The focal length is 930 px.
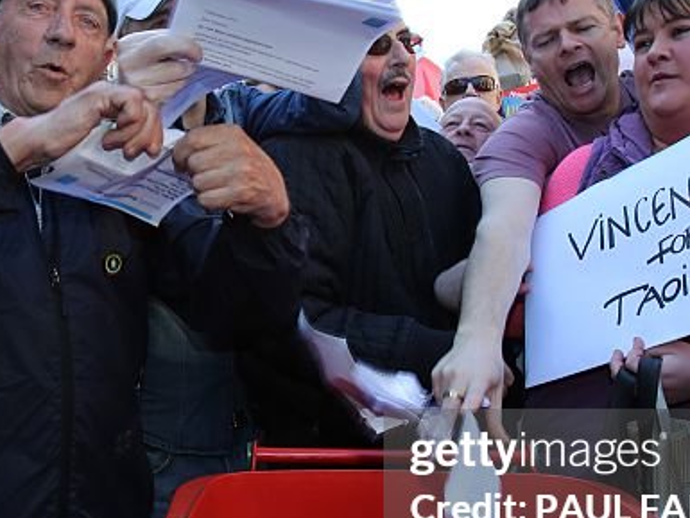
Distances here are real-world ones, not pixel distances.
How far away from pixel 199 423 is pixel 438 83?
13.1 feet

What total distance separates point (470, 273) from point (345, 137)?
585 mm

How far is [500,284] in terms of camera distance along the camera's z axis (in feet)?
6.36

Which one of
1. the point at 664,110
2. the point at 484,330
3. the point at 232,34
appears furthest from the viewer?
the point at 664,110

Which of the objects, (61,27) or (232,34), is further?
(61,27)

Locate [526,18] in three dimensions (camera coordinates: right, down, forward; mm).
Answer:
(472, -646, 2661)

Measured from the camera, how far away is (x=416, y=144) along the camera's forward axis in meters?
2.49

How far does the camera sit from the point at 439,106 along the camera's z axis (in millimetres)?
5295

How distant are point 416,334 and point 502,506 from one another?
0.56 m

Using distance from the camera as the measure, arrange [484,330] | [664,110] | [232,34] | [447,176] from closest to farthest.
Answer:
[232,34], [484,330], [664,110], [447,176]

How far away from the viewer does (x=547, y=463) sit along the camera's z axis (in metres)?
1.91

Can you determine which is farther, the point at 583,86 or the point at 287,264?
the point at 583,86

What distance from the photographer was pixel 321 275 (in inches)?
88.0

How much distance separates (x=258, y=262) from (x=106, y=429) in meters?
0.45

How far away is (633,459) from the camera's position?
5.81 feet

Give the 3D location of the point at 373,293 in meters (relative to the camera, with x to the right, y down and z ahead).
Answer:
(0.06, 0.08, 2.27)

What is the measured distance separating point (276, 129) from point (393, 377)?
2.69ft

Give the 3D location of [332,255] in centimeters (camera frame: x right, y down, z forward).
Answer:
(-4, -1, 226)

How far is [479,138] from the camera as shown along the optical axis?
158 inches

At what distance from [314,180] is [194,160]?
66 centimetres

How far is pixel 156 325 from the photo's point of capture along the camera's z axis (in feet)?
7.28

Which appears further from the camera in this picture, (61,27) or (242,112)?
(242,112)

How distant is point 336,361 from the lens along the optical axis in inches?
74.8
